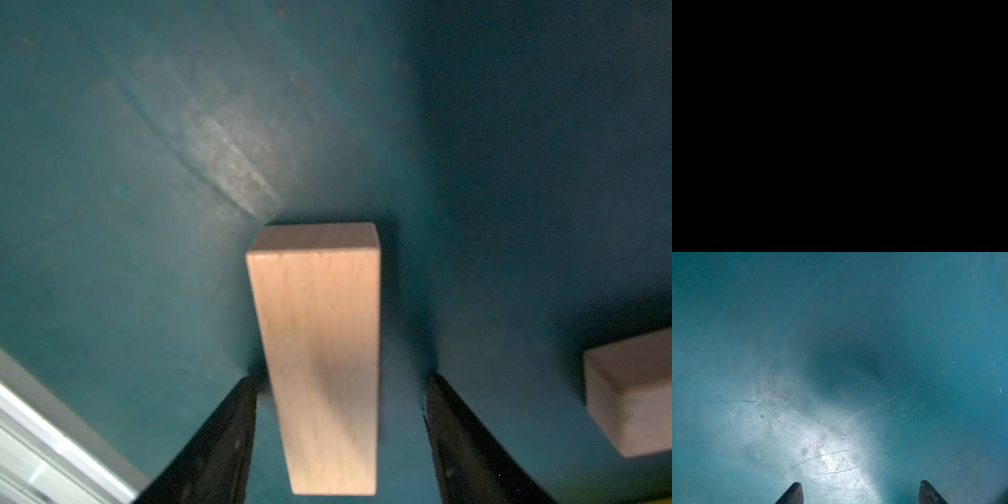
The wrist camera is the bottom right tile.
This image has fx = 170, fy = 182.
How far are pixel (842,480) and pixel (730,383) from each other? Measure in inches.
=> 4.7 inches
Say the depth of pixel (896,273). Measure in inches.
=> 4.8 inches
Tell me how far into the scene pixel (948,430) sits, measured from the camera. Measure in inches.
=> 6.1 inches
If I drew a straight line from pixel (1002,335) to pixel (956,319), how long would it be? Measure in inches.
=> 2.1 inches
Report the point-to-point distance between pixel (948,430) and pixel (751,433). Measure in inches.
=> 6.9 inches
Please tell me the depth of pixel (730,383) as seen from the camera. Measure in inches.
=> 5.1 inches
